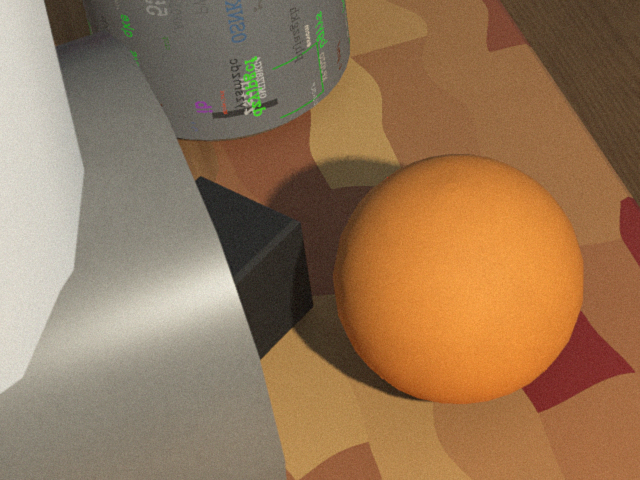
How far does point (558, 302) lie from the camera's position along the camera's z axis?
469 mm

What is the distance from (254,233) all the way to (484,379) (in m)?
0.080

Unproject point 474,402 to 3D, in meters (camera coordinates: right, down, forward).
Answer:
(0.041, 0.043, 0.484)

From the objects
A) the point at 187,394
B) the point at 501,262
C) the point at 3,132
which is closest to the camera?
the point at 3,132

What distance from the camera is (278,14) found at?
0.558 meters

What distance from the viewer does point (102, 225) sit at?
286 millimetres

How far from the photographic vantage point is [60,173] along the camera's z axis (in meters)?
0.274

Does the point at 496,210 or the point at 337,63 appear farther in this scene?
the point at 337,63

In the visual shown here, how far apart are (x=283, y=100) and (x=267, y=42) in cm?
2.5

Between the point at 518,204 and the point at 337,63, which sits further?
the point at 337,63

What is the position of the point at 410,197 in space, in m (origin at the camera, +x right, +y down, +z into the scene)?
(0.023, -0.011, 0.470)

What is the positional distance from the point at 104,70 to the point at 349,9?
1.112ft

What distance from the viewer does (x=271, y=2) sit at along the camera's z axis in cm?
55.4

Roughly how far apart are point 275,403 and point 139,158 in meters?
0.229

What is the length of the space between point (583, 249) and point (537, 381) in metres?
0.053

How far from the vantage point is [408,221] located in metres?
0.465

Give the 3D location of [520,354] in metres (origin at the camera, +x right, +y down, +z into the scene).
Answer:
(0.051, 0.029, 0.468)

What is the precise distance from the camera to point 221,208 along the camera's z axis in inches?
20.31

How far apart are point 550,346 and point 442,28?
18.0 cm

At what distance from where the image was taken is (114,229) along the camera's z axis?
28.6 centimetres

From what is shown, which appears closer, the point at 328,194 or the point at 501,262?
the point at 501,262

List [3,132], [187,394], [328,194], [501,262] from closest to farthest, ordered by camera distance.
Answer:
[3,132]
[187,394]
[501,262]
[328,194]

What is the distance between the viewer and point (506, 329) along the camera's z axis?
1.515 feet
